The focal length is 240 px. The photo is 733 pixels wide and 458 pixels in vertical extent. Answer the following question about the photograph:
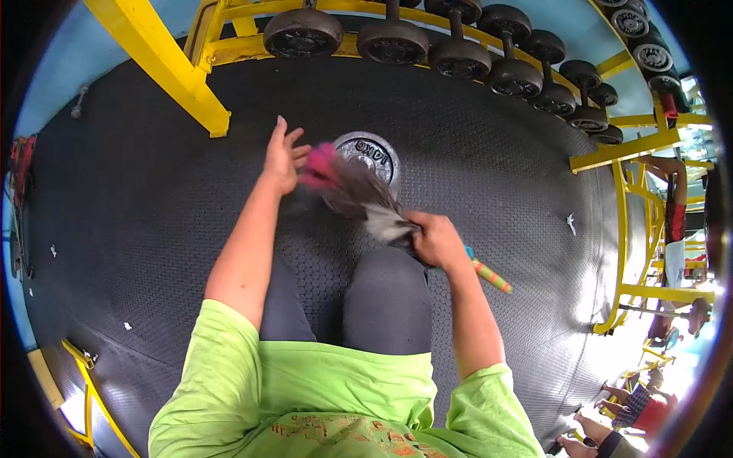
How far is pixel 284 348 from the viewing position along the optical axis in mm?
334

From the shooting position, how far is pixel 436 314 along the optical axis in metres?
0.419

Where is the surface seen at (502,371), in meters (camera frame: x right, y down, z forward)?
(0.212, 0.229, 0.261)

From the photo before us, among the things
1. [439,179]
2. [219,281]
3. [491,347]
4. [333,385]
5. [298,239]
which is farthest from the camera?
[439,179]

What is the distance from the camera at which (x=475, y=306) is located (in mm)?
311

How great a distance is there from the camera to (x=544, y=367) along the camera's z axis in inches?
31.35

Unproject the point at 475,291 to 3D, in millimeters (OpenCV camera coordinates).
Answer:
(167, 105, 319)

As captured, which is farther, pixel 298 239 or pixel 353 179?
pixel 298 239

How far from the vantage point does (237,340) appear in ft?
0.714

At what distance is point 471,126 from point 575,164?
810 millimetres

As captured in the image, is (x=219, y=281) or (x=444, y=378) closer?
(x=219, y=281)

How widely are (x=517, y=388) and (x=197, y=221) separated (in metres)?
1.514

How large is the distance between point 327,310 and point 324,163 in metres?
0.421

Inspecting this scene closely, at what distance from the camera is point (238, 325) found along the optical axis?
234 mm

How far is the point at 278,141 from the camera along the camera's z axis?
350 mm

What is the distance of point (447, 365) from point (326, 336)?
1.183ft

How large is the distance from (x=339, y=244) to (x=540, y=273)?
832 mm

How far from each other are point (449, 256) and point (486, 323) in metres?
0.126

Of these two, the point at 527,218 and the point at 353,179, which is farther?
the point at 527,218

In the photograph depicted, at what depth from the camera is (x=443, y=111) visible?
74.3 cm

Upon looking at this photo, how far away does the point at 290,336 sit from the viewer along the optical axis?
1.269 ft

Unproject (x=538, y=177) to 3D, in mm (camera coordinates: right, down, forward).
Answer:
(743, -191, 795)

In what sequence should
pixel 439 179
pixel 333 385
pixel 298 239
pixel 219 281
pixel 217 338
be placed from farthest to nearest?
pixel 439 179 > pixel 298 239 > pixel 333 385 > pixel 219 281 > pixel 217 338
